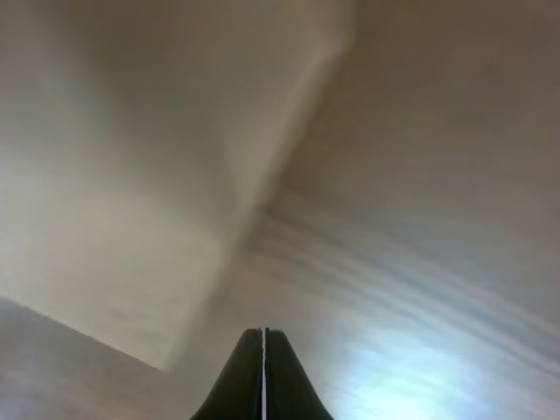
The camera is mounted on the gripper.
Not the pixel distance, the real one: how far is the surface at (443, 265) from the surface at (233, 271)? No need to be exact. Approx. 5 inches
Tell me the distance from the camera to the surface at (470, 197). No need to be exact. Approx. 8 inches
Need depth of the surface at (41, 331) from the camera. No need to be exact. Approx. 10 inches
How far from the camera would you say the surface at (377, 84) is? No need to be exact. Approx. 8 inches
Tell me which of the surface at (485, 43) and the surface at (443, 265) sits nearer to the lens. The surface at (485, 43)
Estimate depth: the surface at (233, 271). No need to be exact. Approx. 9 inches
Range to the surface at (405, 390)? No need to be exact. Approx. 10 inches
